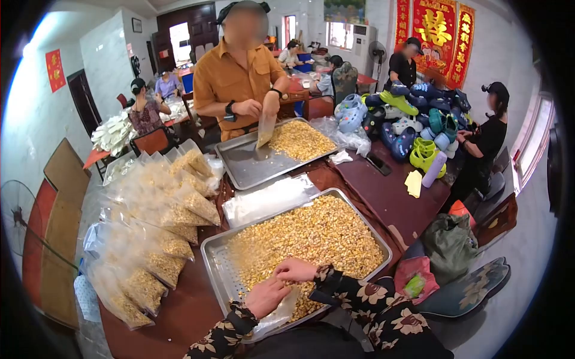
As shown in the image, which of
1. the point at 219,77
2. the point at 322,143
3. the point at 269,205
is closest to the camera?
the point at 269,205

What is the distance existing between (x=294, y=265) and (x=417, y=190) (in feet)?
2.62

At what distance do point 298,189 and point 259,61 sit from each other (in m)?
0.71

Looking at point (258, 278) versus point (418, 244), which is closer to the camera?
point (258, 278)

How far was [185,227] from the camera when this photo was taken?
0.61m

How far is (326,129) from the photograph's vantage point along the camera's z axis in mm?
1156

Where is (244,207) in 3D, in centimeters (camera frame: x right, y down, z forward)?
(-13.8, 14.0, 68.9)

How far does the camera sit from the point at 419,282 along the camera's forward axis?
27.49 inches

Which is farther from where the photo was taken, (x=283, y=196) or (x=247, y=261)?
(x=283, y=196)

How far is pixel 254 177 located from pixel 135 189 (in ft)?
1.79

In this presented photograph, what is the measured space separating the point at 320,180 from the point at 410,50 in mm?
2040

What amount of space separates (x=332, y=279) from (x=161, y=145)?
2.01m

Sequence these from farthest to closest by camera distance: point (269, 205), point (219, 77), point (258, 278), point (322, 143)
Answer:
point (322, 143)
point (219, 77)
point (269, 205)
point (258, 278)

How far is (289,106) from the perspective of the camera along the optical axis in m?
1.48

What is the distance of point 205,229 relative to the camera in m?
0.68

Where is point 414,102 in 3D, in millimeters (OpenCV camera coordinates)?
(893, -458, 930)

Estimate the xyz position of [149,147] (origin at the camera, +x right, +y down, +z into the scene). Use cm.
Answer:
(-151.9, -27.1, 173.5)

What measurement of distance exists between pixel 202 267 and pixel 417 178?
1.14 m

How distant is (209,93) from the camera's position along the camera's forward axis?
2.824ft

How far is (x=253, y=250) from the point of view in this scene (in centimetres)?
56.9

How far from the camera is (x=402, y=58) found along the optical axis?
1.56 meters

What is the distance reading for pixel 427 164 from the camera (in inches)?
32.18
